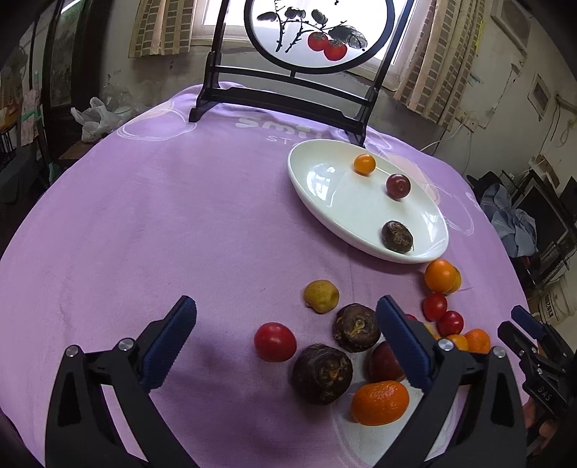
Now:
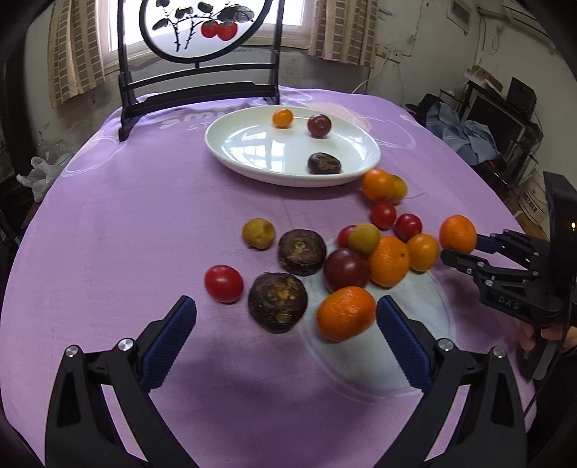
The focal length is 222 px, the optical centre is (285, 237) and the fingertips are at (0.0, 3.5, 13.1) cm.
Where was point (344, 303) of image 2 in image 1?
[387, 398]
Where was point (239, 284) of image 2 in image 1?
[292, 349]
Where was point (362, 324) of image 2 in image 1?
[392, 418]
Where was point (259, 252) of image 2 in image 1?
[315, 314]
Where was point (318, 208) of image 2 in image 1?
[380, 282]
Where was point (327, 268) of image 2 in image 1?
[377, 354]
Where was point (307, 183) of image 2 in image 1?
[378, 254]
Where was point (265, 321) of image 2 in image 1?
[306, 392]
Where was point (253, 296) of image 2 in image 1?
[304, 367]
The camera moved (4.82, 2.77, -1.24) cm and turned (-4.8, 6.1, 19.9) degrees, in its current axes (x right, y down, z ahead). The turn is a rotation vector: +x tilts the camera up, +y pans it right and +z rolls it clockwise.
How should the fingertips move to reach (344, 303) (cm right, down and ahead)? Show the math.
In image 1: (387, 398)
Lens distortion: too large to triangulate
Estimated depth ≈ 13.3 cm
Right of the camera ≈ 3.8 cm
Down from the camera ≈ 4.2 cm
Offset = (right, down, depth) − fingertips = (3.8, 4.2, 13.3) − (0.0, 3.5, 13.1) = (3.8, 0.7, 0.2) cm
Is that point where the fingertips would close? maybe
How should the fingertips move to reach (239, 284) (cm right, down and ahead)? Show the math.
In image 1: (292, 349)
Lens distortion: too large to triangulate
Estimated depth ≈ 15.9 cm
Right of the camera ≈ -3.4 cm
Down from the camera ≈ 3.5 cm
Offset = (right, down, depth) − fingertips = (-3.4, 3.5, 15.9) − (0.0, 3.5, 13.1) = (-3.4, 0.0, 2.8) cm
Is that point where the fingertips would close? no
